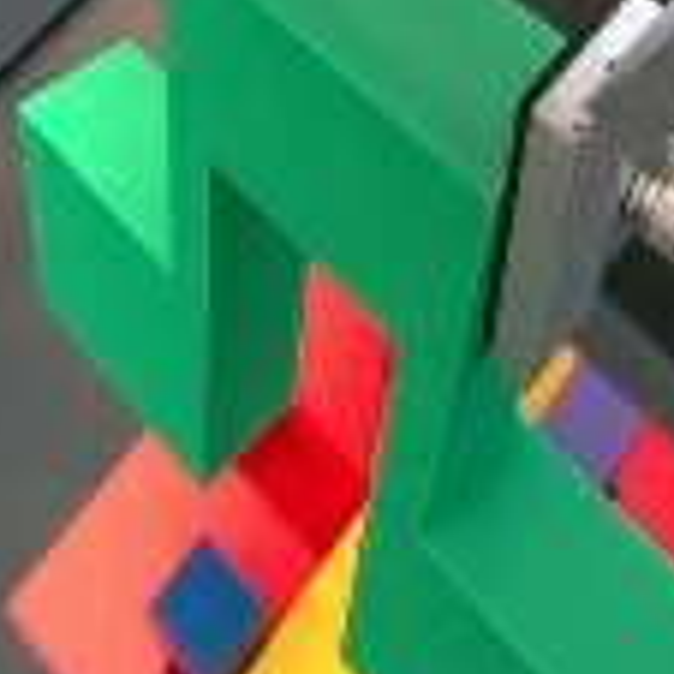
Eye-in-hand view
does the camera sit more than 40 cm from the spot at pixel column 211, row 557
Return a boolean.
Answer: False
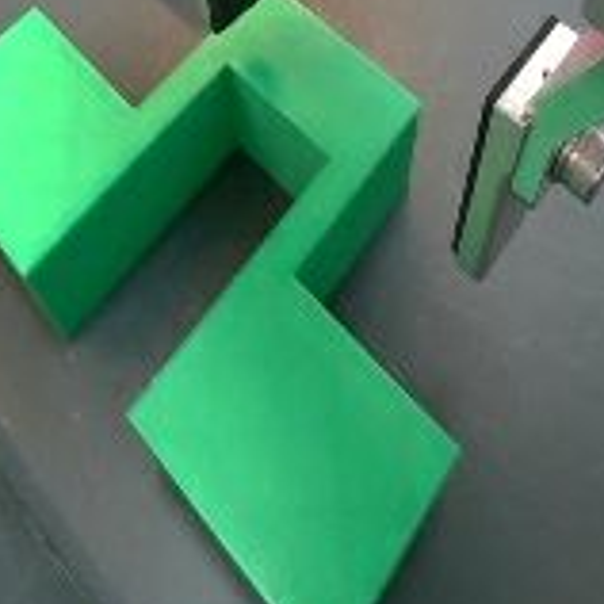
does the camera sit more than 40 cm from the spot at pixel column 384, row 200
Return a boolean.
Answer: False
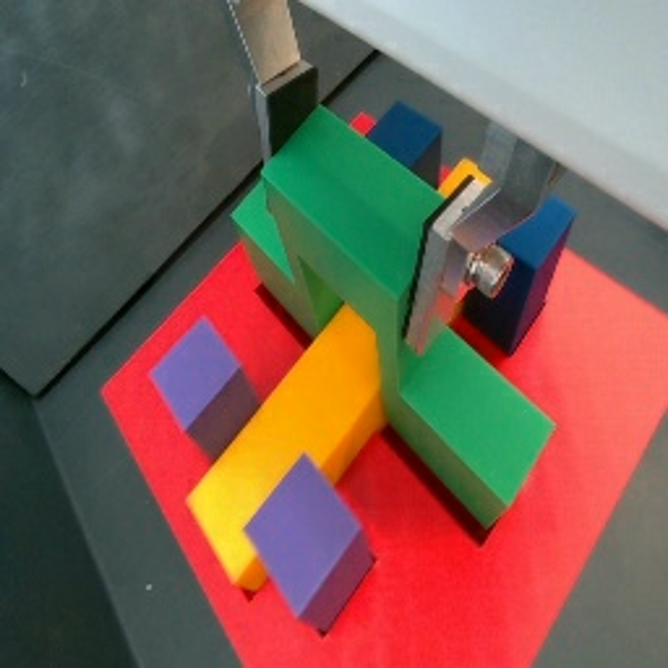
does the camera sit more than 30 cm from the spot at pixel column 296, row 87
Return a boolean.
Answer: False
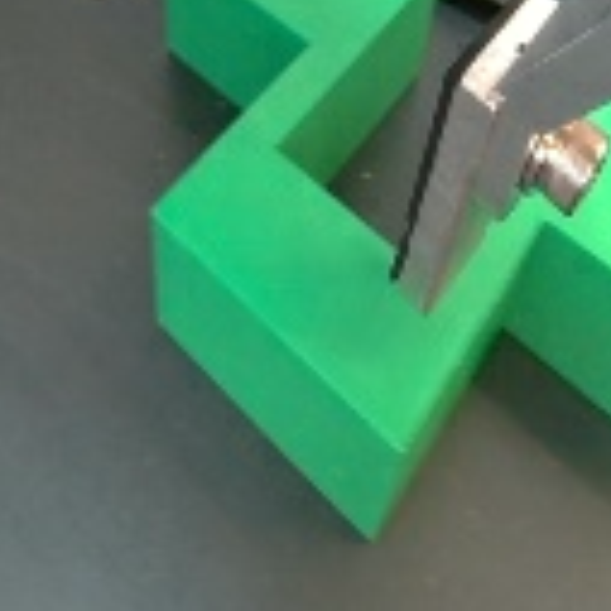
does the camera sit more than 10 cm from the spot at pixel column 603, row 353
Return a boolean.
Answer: True
